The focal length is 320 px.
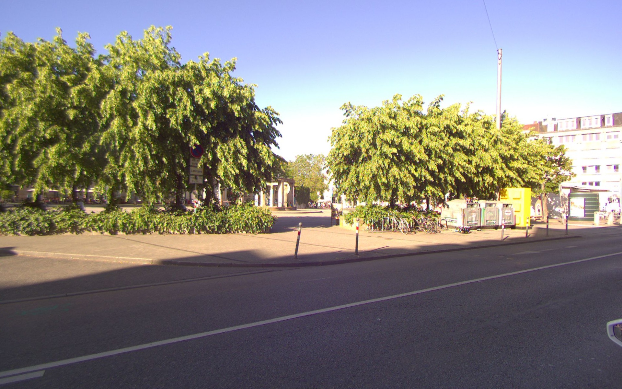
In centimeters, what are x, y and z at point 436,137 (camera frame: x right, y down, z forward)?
(626, -291, 1621)

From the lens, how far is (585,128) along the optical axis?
65063 mm

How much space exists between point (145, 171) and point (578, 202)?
37275 millimetres

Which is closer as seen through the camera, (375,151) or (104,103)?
(104,103)

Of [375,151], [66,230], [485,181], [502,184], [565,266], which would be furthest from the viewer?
[502,184]

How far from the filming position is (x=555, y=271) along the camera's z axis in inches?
275

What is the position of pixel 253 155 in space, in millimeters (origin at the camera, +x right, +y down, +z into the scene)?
(-2720, -1829, 14506)

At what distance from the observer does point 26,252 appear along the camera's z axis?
8796 millimetres

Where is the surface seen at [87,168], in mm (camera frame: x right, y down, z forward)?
(-8648, -1042, 12209)

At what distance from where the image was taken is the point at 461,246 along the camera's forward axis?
454 inches

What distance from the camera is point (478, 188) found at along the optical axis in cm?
1944

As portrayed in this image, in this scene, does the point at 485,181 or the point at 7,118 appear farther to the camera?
the point at 485,181

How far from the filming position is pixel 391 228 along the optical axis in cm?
1584

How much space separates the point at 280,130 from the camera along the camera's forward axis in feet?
49.1

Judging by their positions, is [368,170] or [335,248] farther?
[368,170]

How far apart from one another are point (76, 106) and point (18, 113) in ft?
5.70

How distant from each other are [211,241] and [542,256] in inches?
404

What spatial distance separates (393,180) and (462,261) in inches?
308

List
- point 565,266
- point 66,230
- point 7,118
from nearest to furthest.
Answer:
point 565,266, point 7,118, point 66,230

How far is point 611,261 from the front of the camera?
826 cm

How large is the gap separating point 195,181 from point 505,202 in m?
17.3

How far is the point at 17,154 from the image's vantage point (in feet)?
37.4

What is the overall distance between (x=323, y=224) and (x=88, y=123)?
11.6 m
